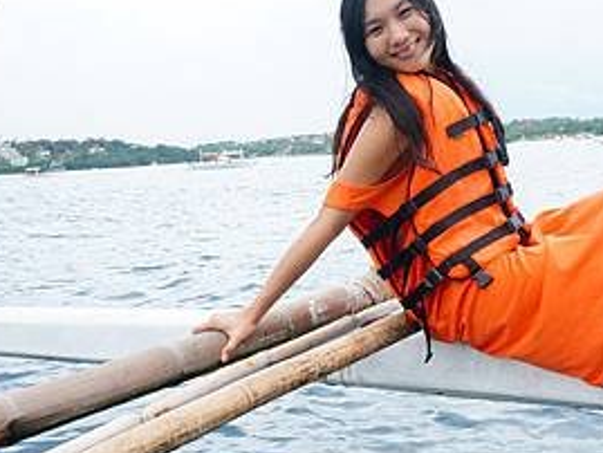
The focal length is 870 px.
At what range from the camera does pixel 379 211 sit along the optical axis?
277 centimetres

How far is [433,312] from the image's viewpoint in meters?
2.74

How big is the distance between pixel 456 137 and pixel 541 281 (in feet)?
1.90

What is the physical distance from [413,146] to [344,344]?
2.08 ft

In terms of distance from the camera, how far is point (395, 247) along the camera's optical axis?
2747 mm

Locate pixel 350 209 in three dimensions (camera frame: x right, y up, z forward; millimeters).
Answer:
(153, 51, 2650)

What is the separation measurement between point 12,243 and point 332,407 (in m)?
17.4

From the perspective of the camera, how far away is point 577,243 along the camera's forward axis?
2365mm

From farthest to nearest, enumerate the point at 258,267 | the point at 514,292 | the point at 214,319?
1. the point at 258,267
2. the point at 214,319
3. the point at 514,292

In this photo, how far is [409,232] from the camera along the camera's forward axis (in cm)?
271

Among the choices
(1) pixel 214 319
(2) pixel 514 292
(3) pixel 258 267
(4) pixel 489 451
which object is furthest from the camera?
(3) pixel 258 267

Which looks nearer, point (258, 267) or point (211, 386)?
point (211, 386)

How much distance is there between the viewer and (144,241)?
20.1m

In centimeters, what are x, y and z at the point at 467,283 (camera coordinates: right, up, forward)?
(50, -17, 258)

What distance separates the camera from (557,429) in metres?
5.08

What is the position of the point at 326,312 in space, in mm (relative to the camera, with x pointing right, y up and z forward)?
(92, -310, 3135)

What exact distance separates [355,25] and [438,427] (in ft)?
10.8

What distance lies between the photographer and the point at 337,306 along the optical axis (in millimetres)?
3215

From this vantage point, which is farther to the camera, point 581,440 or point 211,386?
point 581,440

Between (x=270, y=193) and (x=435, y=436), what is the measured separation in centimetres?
3911

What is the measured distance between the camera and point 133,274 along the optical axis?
44.8 feet

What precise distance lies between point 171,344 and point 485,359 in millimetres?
1016

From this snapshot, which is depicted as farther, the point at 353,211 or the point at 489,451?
the point at 489,451
